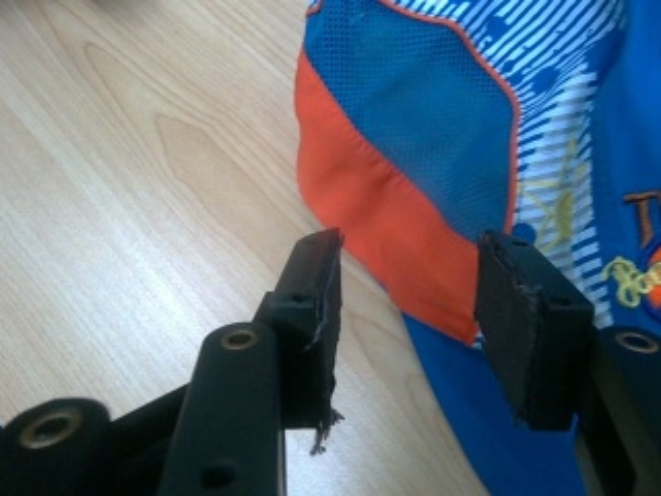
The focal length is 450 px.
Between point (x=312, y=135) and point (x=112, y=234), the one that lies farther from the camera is point (x=112, y=234).
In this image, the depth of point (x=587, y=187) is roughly 115 millimetres.
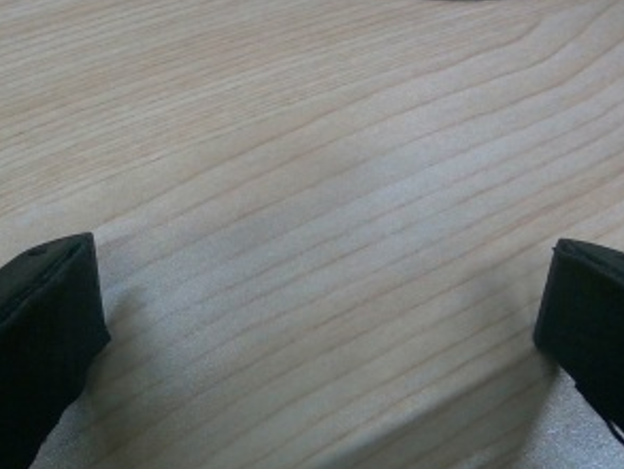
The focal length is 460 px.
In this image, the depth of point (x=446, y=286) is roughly 129 millimetres.
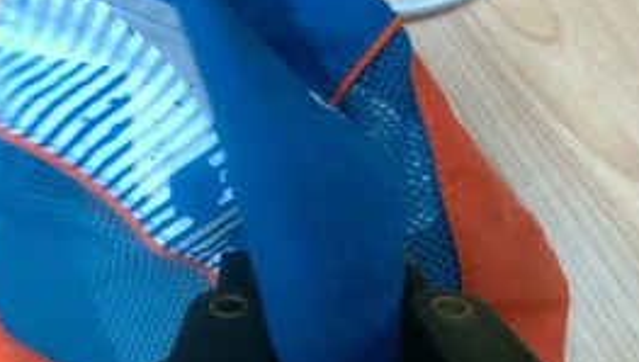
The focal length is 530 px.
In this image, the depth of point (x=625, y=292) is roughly 174 millimetres.
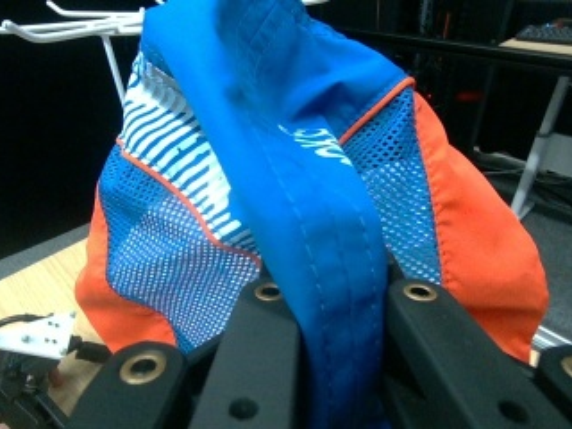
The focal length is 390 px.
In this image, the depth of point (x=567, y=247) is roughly 1533 millimetres.
